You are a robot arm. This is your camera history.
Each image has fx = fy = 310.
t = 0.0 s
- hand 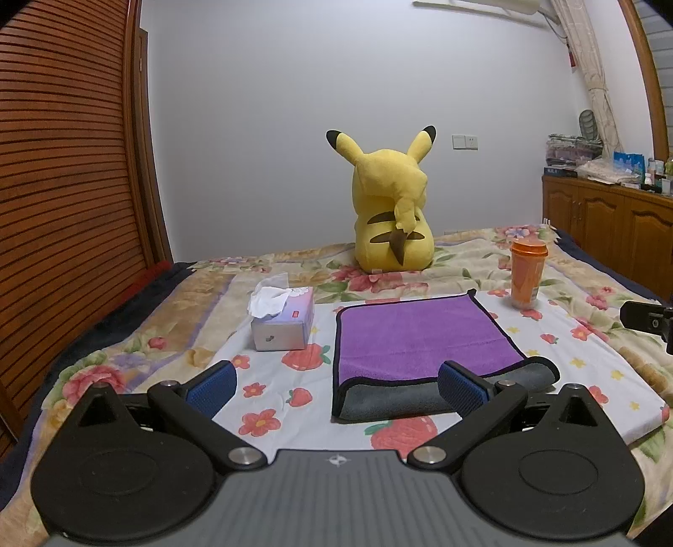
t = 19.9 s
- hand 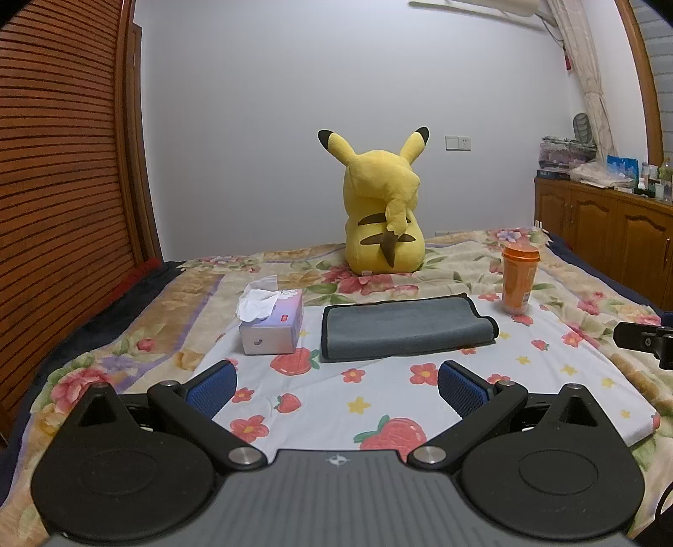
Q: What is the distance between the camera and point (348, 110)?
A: 162.1 cm
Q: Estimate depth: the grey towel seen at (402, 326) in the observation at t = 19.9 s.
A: 55.0 cm
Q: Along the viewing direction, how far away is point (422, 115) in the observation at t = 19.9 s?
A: 163.8 cm
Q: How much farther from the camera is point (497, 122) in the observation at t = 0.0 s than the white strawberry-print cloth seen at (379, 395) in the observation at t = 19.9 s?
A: 121.7 cm
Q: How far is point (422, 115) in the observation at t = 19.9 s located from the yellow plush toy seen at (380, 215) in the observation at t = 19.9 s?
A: 121.5 cm
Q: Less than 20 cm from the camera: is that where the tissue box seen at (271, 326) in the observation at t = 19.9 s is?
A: no
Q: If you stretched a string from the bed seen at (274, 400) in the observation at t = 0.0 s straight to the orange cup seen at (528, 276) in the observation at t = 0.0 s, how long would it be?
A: 51.7 cm
